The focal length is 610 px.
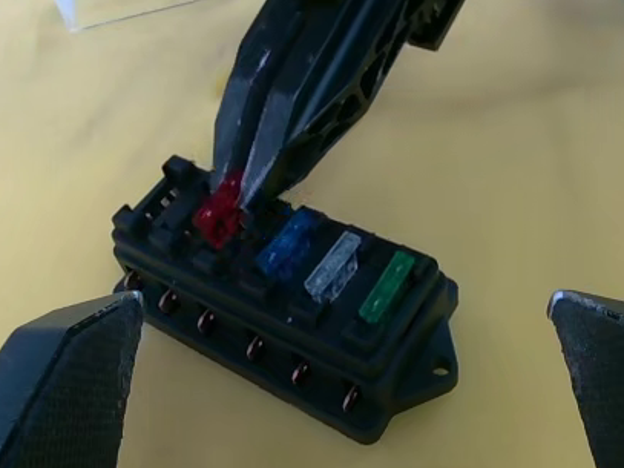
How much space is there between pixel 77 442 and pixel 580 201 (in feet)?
0.547

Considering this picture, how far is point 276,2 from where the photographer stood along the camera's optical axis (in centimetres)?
15.8

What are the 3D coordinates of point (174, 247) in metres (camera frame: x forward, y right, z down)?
(0.155, -0.036, 0.004)

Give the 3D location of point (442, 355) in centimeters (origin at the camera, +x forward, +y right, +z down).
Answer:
(14.9, 3.2, 3.0)

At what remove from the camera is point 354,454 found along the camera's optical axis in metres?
0.152

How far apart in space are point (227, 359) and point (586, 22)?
0.201 m

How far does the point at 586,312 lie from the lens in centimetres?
9.4

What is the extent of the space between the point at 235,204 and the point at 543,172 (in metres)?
0.105

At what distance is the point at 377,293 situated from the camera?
138 millimetres

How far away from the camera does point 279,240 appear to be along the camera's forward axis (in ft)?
0.482

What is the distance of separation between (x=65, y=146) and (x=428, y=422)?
0.186m

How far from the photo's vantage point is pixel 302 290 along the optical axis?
0.142m

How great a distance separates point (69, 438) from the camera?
0.070 meters

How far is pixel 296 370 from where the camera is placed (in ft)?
0.491

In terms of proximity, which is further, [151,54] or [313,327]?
[151,54]

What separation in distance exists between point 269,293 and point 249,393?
4.0 centimetres

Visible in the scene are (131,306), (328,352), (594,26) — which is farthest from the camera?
(594,26)

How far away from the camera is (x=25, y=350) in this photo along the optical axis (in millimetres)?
71

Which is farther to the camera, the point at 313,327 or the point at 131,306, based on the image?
the point at 313,327

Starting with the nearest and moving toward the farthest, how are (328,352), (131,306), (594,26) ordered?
(131,306) → (328,352) → (594,26)

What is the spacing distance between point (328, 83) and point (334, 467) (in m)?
0.095

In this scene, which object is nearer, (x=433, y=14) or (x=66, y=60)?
(x=433, y=14)

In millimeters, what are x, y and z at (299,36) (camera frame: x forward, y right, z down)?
(154, -3, -49)
